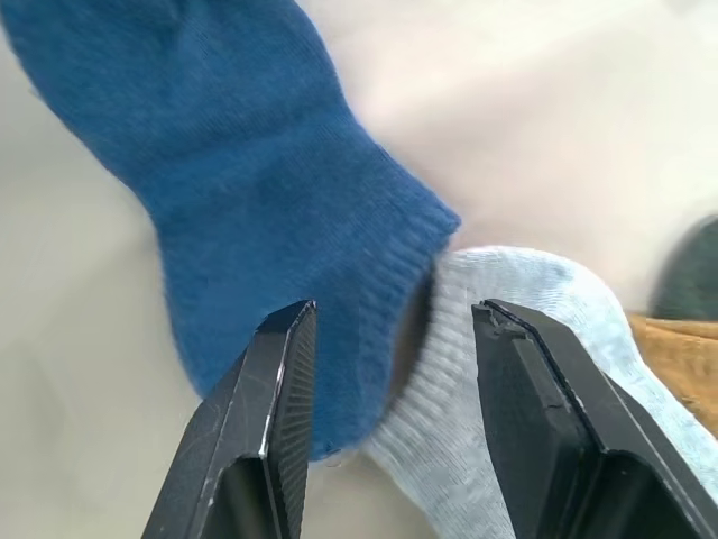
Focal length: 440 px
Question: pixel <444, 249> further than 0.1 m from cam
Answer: yes

